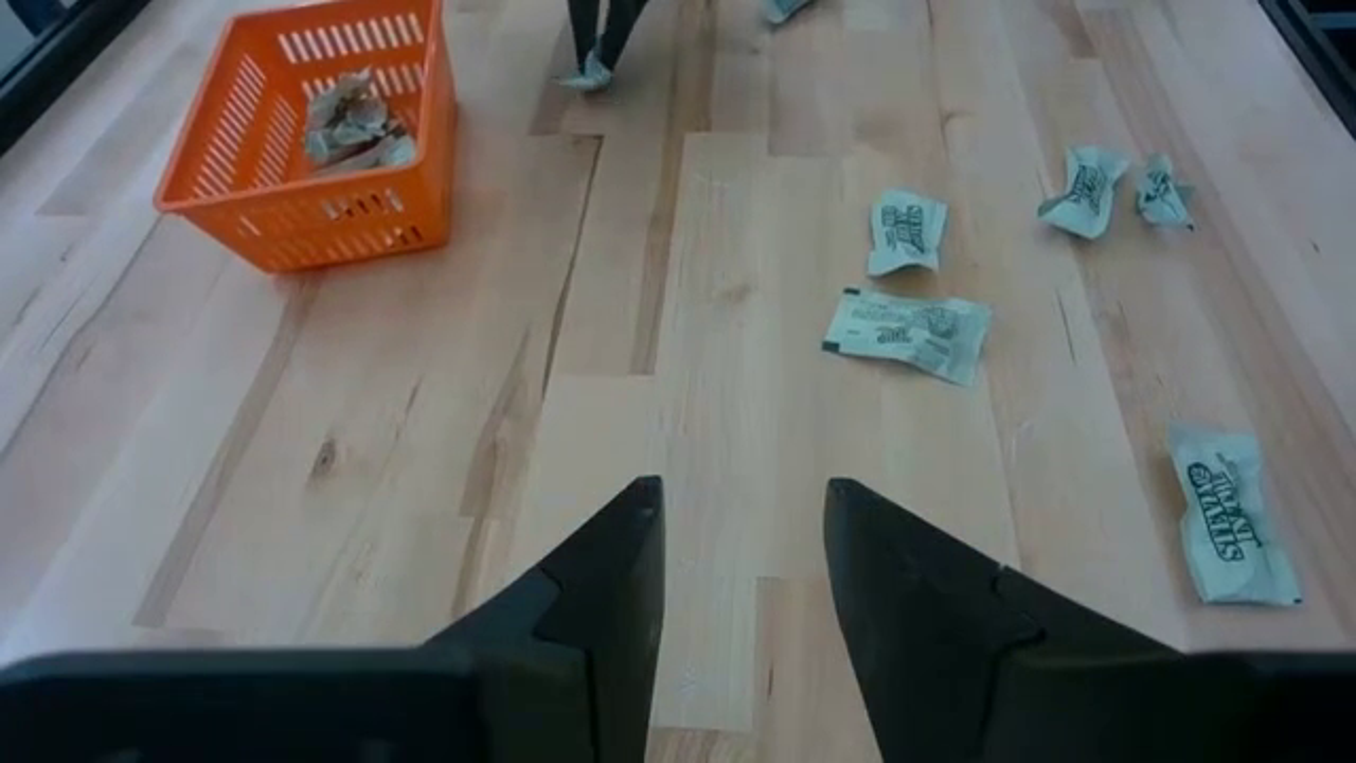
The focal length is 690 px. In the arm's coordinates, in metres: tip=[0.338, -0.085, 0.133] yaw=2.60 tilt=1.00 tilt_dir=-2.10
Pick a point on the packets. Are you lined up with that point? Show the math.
Packets: pixel (907, 335)
Going straight down, the gripper lands at: (728, 700)
Error right in the image ≈ 0.076 m
Error up in the image ≈ 0.128 m
Image right, in the arm's axes = (cos(yaw), sin(yaw)) = (cos(2.60), sin(2.60)) = (-0.857, 0.516)
Image up, in the arm's axes = (-sin(yaw), cos(yaw)) = (-0.516, -0.857)
Move = error right × image right + error up × image up = 0.076 × (-0.857, 0.516) + 0.128 × (-0.516, -0.857) = (-0.131, -0.070) m
Goal = tip + move = (0.338, -0.085) + (-0.131, -0.070) = (0.207, -0.155) m
Distance to move = √((-0.131)² + (-0.070)²) = 0.149 m
Lined up (within 0.02 m)? 0.149 ≥ 0.02, so no
